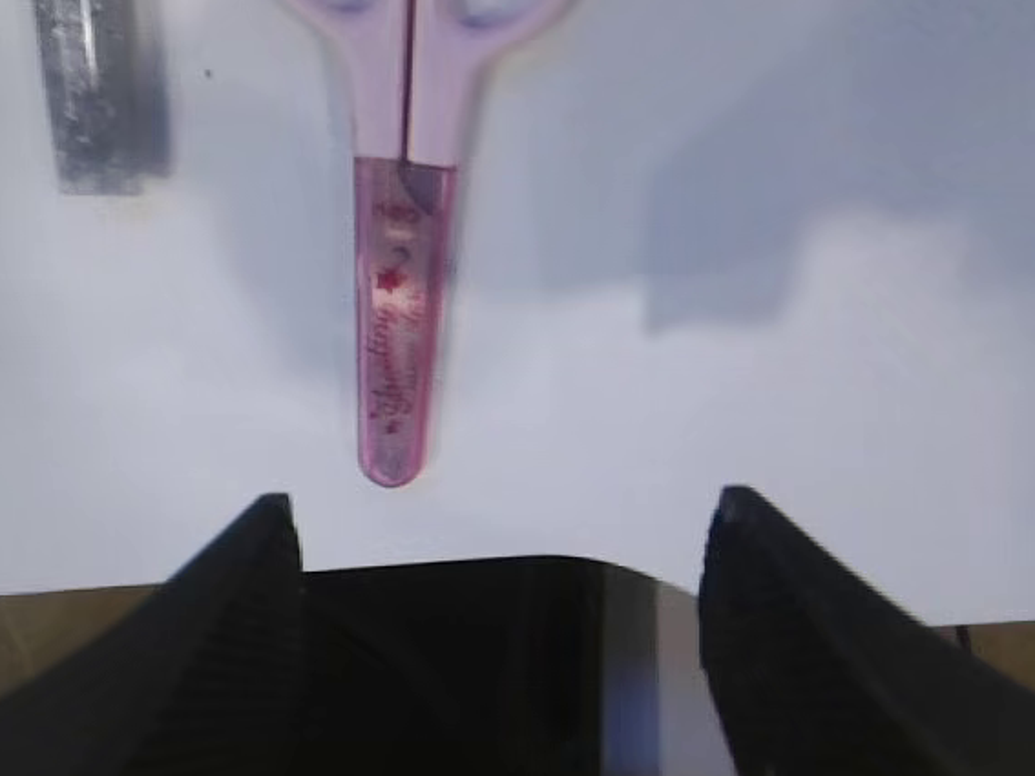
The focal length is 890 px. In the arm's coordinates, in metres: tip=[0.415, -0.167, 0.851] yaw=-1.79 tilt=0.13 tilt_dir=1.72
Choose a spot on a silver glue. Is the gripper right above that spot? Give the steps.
Silver glue: pixel (94, 70)
Spot straight below the gripper: (529, 313)
Offset right in the picture: about -0.076 m
Offset up in the picture: about 0.046 m
Picture right, in the arm's axes = (cos(yaw), sin(yaw)) = (cos(-1.79), sin(-1.79)) = (-0.217, -0.976)
Picture up, in the arm's axes = (-sin(yaw), cos(yaw)) = (0.976, -0.217)
Move = offset right * picture right + offset up * picture up = -0.076 * (-0.217, -0.976) + 0.046 * (0.976, -0.217) = (0.061, 0.064) m
New position = tip + move = (0.415, -0.167) + (0.061, 0.064) = (0.476, -0.103) m
Distance to move = sqrt(0.061^2 + 0.064^2) = 0.088 m
Lined up (within 0.02 m)? 0.088 >= 0.02, so no
